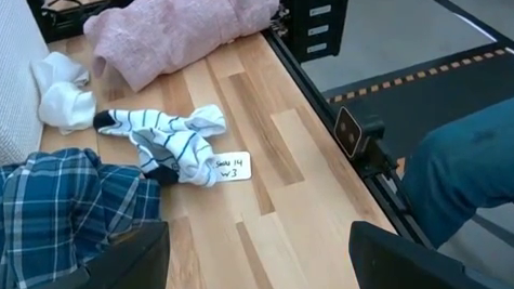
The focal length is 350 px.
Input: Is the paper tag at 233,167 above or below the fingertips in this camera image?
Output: above
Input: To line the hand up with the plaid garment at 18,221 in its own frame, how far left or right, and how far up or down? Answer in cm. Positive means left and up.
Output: [+16.8, -6.4]
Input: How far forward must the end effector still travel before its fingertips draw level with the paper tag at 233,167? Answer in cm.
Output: 28.7
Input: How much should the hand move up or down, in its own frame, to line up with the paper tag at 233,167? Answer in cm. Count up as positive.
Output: -6.7
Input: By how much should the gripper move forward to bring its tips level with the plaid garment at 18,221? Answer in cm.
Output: 14.1
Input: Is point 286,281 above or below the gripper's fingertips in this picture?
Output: below
